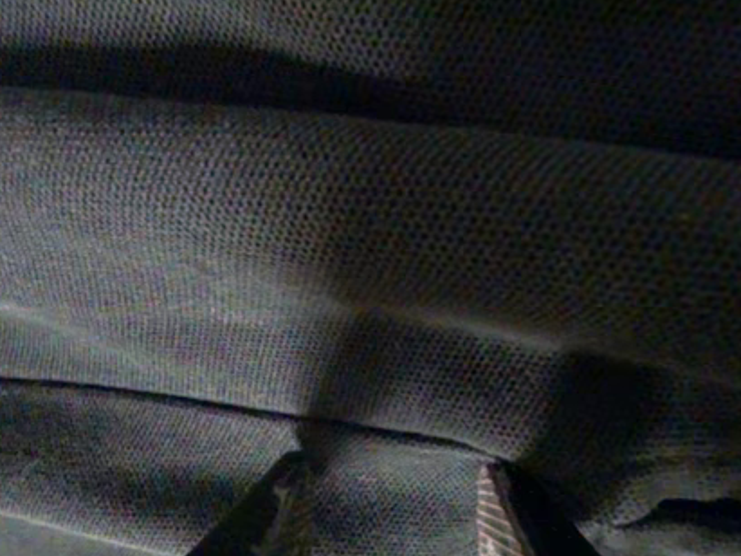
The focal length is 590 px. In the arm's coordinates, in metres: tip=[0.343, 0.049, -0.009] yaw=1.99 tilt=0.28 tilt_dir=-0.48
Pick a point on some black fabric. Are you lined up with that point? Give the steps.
Black fabric: pixel (559, 231)
Going straight down, the gripper lands at: (398, 497)
Offset right in the image ≈ 0.017 m
Offset up in the image ≈ 0.053 m
Image right, in the arm's axes = (cos(yaw), sin(yaw)) = (cos(1.99), sin(1.99)) = (-0.407, 0.913)
Image up, in the arm's axes = (-sin(yaw), cos(yaw)) = (-0.913, -0.407)
Move = offset right * image right + offset up * image up = 0.017 * (-0.407, 0.913) + 0.053 * (-0.913, -0.407) = (-0.055, -0.006) m
New position = tip + move = (0.343, 0.049) + (-0.055, -0.006) = (0.288, 0.043) m
Length of the move = sqrt((-0.055)^2 + (-0.006)^2) = 0.055 m
Lined up (within 0.02 m)? 0.055 >= 0.02, so no
